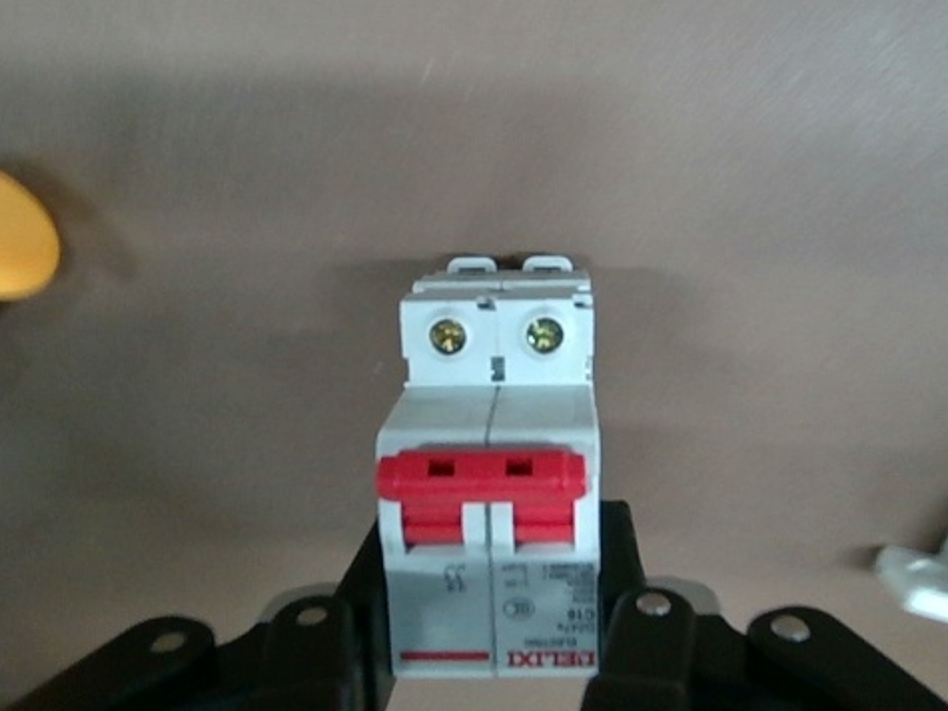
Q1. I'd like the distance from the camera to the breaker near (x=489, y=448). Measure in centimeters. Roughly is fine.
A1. 13

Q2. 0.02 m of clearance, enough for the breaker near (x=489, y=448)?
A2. No.

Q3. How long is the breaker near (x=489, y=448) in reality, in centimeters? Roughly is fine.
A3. 9

